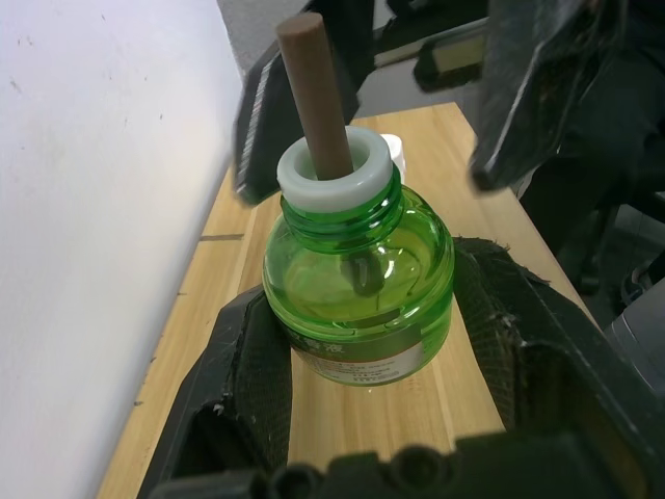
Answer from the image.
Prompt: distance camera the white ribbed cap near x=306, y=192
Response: 7.0 centimeters

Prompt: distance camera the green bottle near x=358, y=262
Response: 7.7 centimeters

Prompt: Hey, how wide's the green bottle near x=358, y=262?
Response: 3.8 centimeters

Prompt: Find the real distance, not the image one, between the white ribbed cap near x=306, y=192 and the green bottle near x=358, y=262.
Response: 1.7 centimeters

